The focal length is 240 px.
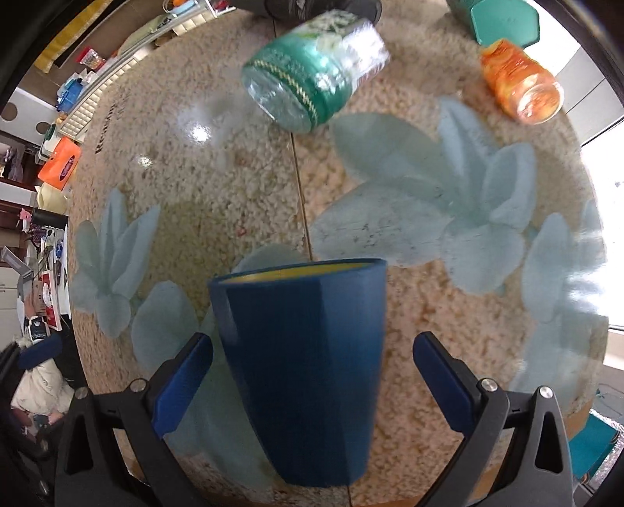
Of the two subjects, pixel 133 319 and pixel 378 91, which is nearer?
pixel 378 91

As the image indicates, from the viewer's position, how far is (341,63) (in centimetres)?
9.3

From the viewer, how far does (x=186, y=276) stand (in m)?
0.155

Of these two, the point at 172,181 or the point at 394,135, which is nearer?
the point at 394,135

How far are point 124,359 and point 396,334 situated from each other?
24.2cm

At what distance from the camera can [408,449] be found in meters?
0.129

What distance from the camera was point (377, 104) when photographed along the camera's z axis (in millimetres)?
141

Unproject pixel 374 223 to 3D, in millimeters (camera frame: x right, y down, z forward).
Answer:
(36, -25, 139)

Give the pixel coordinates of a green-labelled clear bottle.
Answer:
[316,70]

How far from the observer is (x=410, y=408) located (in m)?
0.131

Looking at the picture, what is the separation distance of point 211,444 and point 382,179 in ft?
0.814

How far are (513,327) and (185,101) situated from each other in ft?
1.100

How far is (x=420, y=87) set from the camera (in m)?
0.137

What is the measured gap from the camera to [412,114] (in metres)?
0.137

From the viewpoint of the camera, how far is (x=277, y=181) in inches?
5.83

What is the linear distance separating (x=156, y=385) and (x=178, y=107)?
0.231 meters

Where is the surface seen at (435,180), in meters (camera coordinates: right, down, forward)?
(0.079, -0.055, 0.135)

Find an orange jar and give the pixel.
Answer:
(523,81)

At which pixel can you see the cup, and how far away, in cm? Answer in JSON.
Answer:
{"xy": [304, 358], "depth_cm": 7.8}
